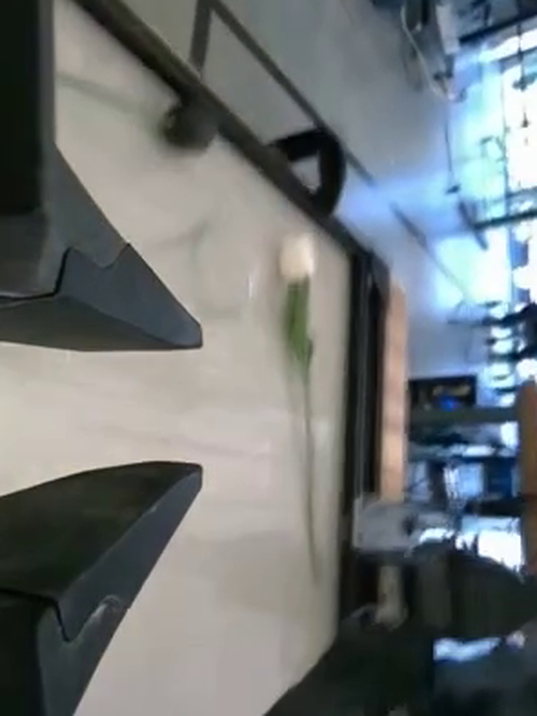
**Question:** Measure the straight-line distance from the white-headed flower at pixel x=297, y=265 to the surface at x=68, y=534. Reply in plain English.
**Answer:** Roughly 0.5 m in a straight line.

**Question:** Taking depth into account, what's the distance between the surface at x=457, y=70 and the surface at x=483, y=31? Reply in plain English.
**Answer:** Straight line: 0.3 m.

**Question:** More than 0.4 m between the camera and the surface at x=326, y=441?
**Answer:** Yes

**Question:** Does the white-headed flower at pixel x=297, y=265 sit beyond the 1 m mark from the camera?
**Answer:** No

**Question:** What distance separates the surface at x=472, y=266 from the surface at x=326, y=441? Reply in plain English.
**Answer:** Around 4.2 m.

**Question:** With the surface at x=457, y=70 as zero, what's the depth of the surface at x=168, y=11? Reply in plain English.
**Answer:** About -2.2 m.

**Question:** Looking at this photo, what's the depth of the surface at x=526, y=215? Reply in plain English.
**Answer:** Roughly 4.5 m from the viewpoint.

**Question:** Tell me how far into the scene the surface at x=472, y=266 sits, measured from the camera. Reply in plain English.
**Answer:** Estimated at 4.4 m.

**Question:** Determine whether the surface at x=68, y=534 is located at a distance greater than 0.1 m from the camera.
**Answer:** No

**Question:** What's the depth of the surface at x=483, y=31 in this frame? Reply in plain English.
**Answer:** Close to 3.9 m.

